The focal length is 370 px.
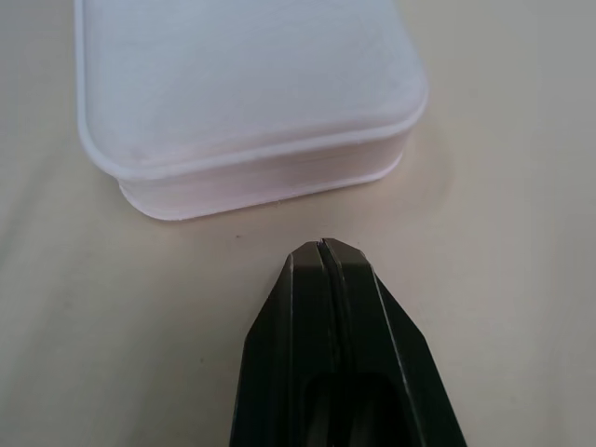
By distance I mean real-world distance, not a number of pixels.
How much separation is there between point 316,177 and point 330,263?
3.5cm

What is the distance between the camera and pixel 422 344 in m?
0.06

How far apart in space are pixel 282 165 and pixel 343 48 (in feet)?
0.12

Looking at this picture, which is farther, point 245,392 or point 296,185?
point 296,185

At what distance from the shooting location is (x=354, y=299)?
0.06 metres

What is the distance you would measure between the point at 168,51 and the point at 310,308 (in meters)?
0.08

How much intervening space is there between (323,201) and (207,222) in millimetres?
35

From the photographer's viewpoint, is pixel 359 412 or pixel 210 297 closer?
pixel 359 412

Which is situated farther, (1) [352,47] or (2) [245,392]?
(1) [352,47]

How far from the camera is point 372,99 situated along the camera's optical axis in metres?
0.09

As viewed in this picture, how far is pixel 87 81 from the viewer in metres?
0.10

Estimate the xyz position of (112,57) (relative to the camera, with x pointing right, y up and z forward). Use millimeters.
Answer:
(-48, 44, 97)

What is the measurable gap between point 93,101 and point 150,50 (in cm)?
2.0

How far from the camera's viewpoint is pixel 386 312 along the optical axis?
2.56 inches

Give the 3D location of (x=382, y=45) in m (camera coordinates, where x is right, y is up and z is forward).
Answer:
(0.024, 0.048, 0.098)

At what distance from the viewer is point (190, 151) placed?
86mm

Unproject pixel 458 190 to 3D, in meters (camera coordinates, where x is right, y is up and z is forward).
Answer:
(0.051, 0.010, 0.112)

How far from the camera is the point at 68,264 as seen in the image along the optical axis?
0.10m

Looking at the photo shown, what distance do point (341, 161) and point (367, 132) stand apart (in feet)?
0.04

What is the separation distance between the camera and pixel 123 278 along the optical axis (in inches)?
3.98

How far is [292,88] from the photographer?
9.1 centimetres
